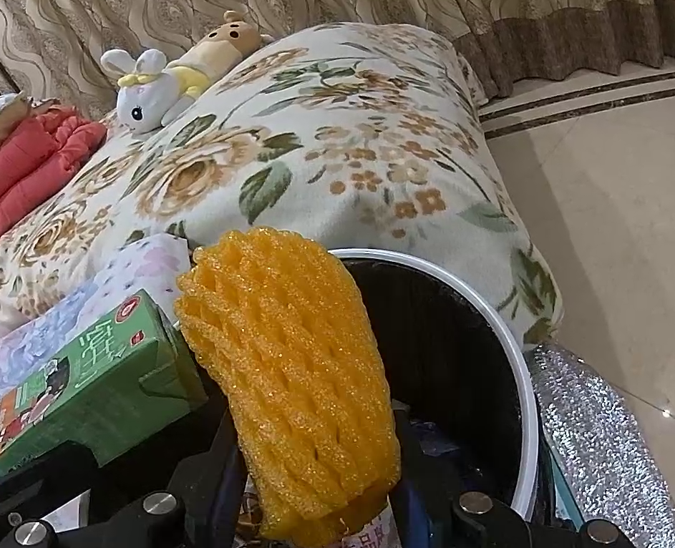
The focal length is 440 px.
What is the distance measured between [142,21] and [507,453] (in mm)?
1678

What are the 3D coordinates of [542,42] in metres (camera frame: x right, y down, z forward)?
(0.704, -0.797, 1.239)

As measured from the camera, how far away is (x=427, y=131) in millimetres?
473

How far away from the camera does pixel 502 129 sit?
1223 mm

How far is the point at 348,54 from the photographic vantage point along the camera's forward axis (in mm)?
651

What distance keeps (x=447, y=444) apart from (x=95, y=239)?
1.698ft

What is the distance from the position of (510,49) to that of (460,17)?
22.0cm

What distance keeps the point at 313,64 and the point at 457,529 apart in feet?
2.161

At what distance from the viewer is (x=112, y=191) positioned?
61.8 centimetres

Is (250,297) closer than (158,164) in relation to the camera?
Yes

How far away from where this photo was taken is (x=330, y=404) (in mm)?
85

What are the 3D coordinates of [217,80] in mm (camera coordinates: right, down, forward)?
(-236, -398, 813)

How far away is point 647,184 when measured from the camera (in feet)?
2.740

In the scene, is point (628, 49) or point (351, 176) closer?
point (351, 176)

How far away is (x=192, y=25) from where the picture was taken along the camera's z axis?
4.243ft

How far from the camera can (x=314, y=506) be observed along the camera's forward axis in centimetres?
7.7

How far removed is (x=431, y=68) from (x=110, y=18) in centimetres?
123.1

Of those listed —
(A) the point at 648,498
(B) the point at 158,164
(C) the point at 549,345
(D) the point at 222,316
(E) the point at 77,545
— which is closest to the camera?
(E) the point at 77,545

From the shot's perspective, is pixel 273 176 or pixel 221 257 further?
pixel 273 176

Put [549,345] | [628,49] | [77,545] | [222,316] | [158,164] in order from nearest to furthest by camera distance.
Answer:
[77,545] < [222,316] < [549,345] < [158,164] < [628,49]

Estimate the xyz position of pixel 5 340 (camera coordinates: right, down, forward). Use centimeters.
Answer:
(-44.4, 8.2, 46.4)

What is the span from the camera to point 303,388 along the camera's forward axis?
0.088m

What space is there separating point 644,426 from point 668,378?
9.7 cm
